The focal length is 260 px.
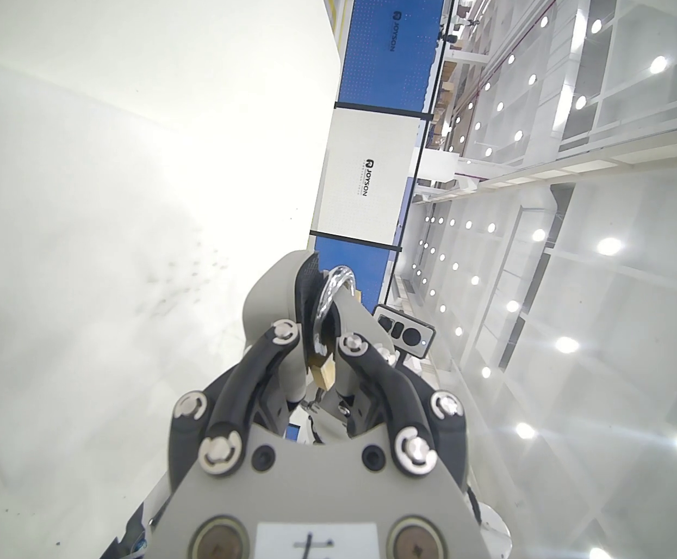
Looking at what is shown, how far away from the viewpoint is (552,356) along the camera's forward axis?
3.471m

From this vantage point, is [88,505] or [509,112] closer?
[88,505]

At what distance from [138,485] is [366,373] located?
29.4 cm

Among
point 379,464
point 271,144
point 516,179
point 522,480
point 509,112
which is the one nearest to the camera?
point 379,464

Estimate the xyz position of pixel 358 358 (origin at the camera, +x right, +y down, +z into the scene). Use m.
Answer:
(0.007, 0.027, 0.088)

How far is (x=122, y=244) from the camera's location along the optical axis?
0.150 meters

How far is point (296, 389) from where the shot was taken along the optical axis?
95 mm

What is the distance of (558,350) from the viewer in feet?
11.167

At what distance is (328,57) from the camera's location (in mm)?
435

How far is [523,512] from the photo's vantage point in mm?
3317

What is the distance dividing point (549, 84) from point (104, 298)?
5651 millimetres

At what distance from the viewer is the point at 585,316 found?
312.3cm

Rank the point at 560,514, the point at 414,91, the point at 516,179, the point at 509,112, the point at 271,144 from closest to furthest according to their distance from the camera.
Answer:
the point at 271,144 < the point at 414,91 < the point at 560,514 < the point at 516,179 < the point at 509,112

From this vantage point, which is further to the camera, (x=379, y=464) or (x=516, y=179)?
(x=516, y=179)

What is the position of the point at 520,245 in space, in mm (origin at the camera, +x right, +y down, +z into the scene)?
(3077, -570, 4447)

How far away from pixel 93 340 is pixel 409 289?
7065 millimetres

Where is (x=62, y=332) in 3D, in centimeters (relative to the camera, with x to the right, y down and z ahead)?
(-14.9, 2.9, 12.5)

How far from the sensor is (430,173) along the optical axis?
457.3cm

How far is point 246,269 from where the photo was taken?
1.124 feet

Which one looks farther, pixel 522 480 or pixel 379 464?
pixel 522 480

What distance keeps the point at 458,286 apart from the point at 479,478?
3.615 meters

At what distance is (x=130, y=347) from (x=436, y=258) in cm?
700.0

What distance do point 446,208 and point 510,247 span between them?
7.206 ft
